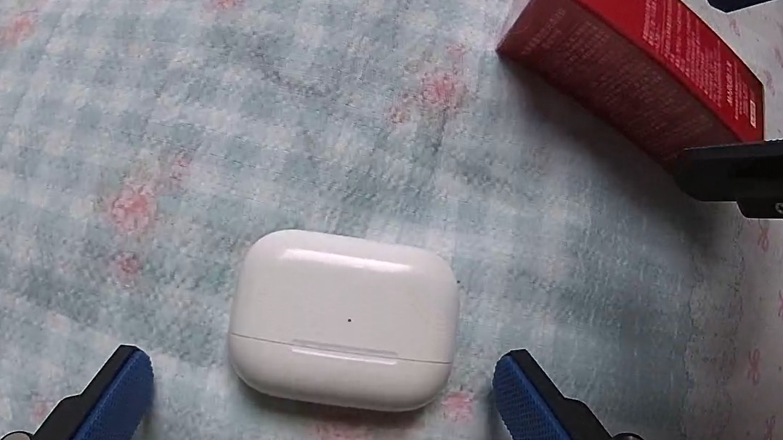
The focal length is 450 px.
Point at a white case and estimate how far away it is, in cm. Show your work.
Pixel: (334, 321)
Opposite edges: (231, 305), (454, 337)
Span in the image = sqrt((454 - 231)**2 + (337 - 305)**2) = 225 px
Real span ~ 5.6 cm
Depth = focal length * real span / span in the image = 450 * 5.6 / 225 = 11.2 cm
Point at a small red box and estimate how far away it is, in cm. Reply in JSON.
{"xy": [597, 25], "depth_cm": 10.4}
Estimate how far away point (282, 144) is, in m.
0.129
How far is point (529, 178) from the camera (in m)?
0.132
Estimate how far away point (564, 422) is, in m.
0.076
